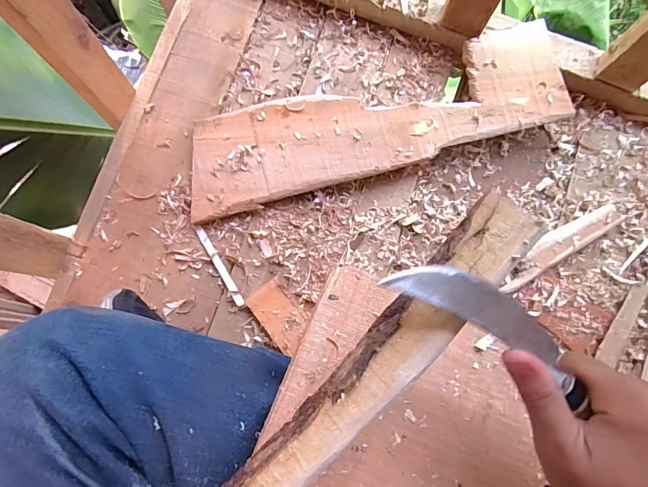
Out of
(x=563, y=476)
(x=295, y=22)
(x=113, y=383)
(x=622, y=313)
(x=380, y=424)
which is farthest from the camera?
(x=295, y=22)

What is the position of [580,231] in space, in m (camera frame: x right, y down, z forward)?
(0.305, -0.015, 0.467)

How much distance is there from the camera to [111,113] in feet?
1.541

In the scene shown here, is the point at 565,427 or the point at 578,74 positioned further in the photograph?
the point at 578,74

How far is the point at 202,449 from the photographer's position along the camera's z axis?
0.254 m

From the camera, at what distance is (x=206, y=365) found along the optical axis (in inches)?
11.33

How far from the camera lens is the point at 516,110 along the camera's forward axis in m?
0.469

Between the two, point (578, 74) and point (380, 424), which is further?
point (578, 74)

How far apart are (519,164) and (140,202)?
47.6cm

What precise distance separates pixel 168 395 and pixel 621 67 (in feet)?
1.897

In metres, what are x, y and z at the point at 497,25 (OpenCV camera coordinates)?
(0.214, -0.268, 0.485)

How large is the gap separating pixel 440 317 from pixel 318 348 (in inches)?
4.33

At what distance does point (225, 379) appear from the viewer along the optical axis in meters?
0.289

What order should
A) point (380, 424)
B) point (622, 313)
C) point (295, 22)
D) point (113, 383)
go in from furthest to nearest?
1. point (295, 22)
2. point (622, 313)
3. point (380, 424)
4. point (113, 383)

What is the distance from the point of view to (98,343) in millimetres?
249

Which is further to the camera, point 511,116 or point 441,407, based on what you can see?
point 511,116

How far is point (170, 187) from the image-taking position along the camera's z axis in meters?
0.477

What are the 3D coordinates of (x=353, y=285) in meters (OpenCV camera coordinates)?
(0.023, 0.033, 0.306)

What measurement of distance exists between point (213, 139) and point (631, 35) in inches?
19.05

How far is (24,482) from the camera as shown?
0.219m

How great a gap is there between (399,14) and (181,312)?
0.450 metres

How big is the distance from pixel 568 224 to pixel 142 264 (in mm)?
514

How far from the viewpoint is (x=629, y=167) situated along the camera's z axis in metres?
0.502
